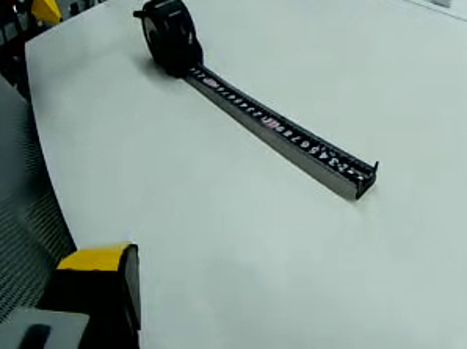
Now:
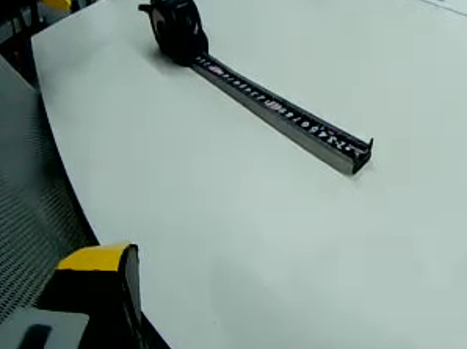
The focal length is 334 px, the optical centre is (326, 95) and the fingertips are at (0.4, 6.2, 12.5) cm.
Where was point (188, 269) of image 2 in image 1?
[181, 298]
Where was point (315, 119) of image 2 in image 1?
[316, 139]
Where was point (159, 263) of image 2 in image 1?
[153, 288]
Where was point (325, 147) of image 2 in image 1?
[326, 170]
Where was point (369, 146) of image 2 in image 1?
[373, 170]
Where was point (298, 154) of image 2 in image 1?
[298, 177]
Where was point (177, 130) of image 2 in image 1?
[169, 147]
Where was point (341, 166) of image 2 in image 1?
[344, 191]
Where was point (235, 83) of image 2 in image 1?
[231, 98]
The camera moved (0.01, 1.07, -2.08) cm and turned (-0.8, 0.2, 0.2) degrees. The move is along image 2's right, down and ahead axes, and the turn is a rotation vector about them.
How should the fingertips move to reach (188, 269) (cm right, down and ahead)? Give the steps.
Same point in image 1: (181, 298)
Lens distortion: too large to triangulate
Depth ≈ 19.1 cm
Right of the camera ≈ -9.4 cm
Down from the camera ≈ 11.9 cm
Offset = (right, down, depth) − fingertips = (-9.4, 11.9, 19.1) − (0.4, 6.2, 12.5) = (-9.8, 5.7, 6.6) cm
Is that point where the fingertips would close? no
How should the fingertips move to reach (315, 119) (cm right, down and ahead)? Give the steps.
Same point in image 1: (316, 139)
Lens distortion: small
With the camera's turn undone = (316, 139) rotated by (0.8, -0.2, -0.2) degrees = (315, 134)
Parallax in y = 134 − 119 = 15 px
Pixels from centre = 134 − 95 = 39 px
Depth = (focal length × move down − pixels from centre × move ahead) / parallax = (334 × 1.07 − 39 × (-2.08)) / 15 = (357.38 − (-81.12)) / 15 = 438.5 / 15 = 29.2 cm
Right of the camera = (x − centre x) × depth / focal length = (315 − 326) × 29.2 / 334 = -1.0 cm
Down from the camera = (y − centre y) × depth / focal length = (119 − 95) × 29.2 / 334 = 2.1 cm
Offset = (right, down, depth) − fingertips = (-1.0, 2.1, 29.2) − (0.4, 6.2, 12.5) = (-1.4, -4.1, 16.7) cm
Is that point where the fingertips would close? no
